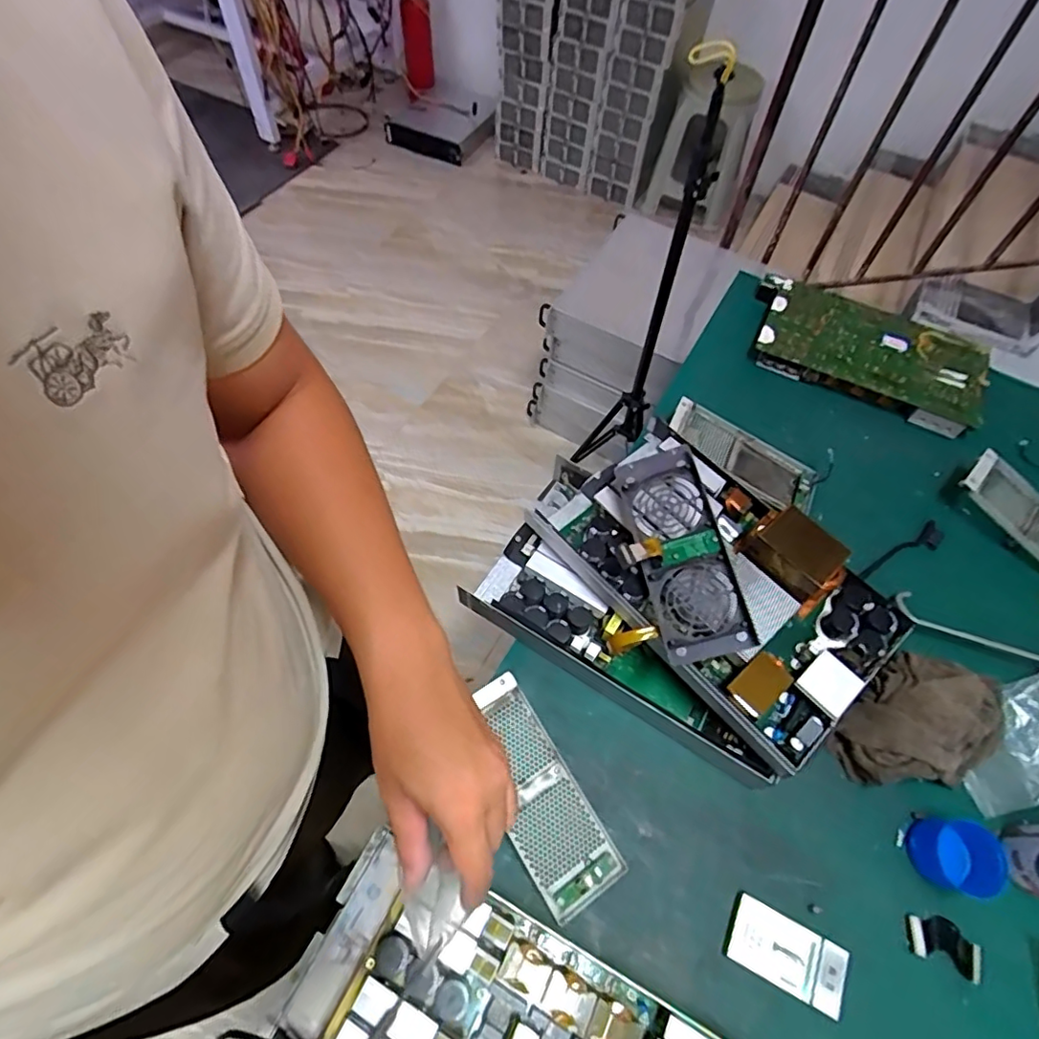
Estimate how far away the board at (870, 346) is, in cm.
93.1
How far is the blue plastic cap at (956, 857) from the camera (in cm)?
56.4
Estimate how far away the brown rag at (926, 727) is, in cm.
62.3
